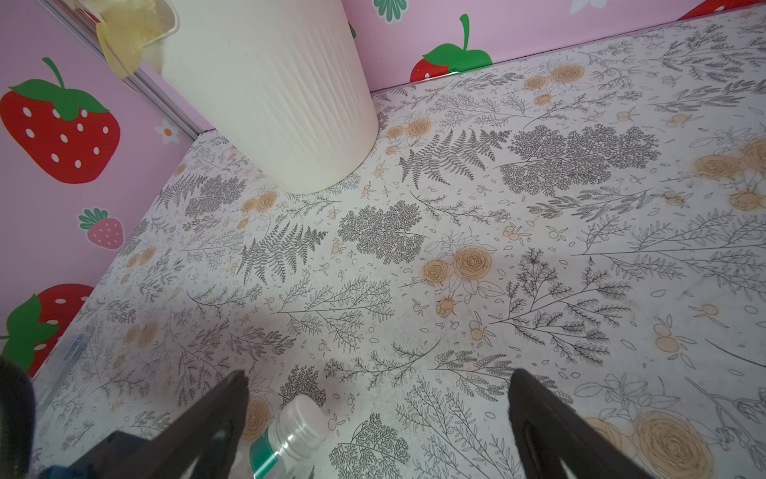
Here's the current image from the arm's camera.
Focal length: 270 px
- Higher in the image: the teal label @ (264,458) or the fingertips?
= The fingertips
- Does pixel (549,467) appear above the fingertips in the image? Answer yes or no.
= No
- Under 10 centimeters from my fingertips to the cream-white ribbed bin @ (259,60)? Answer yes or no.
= No
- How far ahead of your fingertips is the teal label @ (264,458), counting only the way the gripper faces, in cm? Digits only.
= 5.7
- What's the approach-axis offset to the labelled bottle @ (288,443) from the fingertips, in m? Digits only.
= 0.062
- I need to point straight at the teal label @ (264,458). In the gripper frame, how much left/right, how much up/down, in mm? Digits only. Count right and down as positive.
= [-90, 163]
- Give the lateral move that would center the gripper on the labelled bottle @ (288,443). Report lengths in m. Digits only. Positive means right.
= -0.071
